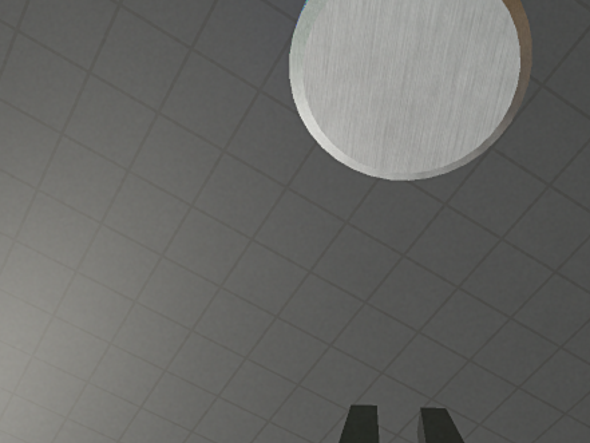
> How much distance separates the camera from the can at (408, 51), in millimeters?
About 172 millimetres
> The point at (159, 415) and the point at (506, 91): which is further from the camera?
The point at (159, 415)
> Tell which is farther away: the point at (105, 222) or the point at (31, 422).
The point at (31, 422)
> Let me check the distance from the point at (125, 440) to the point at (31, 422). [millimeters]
About 61 millimetres
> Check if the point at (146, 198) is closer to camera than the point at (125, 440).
Yes
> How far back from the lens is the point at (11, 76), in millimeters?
About 314 millimetres
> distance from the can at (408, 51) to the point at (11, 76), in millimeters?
About 218 millimetres
